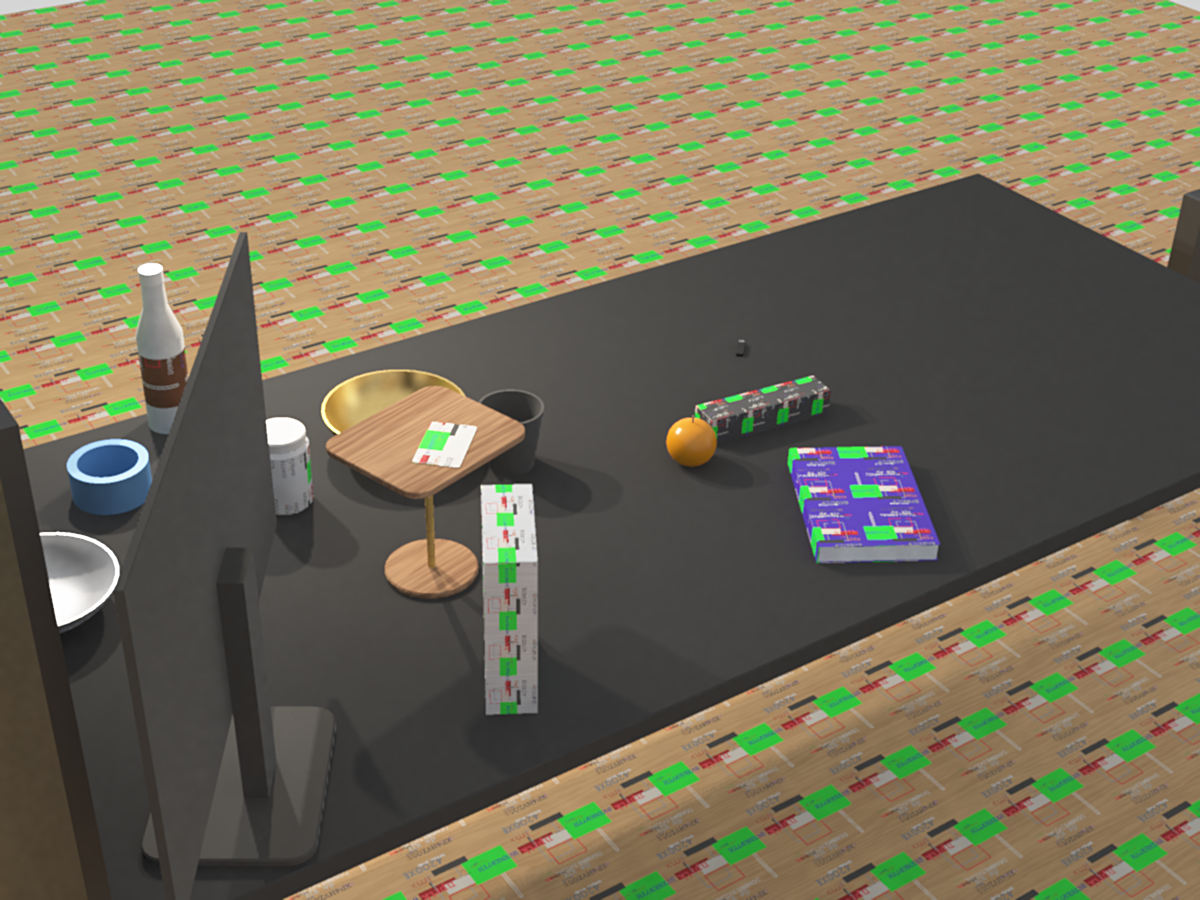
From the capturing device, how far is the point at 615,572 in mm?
2027

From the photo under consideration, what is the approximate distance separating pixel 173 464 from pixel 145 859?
0.471 meters

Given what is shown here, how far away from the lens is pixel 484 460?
188.4 cm

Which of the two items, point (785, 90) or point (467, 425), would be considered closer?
point (467, 425)

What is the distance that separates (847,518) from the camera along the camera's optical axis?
6.856 feet

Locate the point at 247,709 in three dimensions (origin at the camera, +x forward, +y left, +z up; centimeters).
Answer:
(162.2, 33.9, -24.9)

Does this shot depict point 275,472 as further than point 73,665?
Yes

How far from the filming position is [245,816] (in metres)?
1.665

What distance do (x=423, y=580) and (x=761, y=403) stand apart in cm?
56.1

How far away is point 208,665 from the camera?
1.513 m

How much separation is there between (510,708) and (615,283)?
1008 mm

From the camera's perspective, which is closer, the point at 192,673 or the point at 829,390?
the point at 192,673

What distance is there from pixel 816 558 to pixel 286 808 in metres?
0.722

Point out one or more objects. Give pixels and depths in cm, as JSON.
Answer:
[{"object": "monitor", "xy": [216, 627], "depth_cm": 154.9}, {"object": "jar", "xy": [289, 465], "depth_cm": 206.6}]

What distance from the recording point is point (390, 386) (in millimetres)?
2296

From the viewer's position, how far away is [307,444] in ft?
6.843

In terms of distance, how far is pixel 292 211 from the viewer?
15.509 ft

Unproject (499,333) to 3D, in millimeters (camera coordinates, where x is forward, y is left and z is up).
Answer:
(2510, 149, 173)
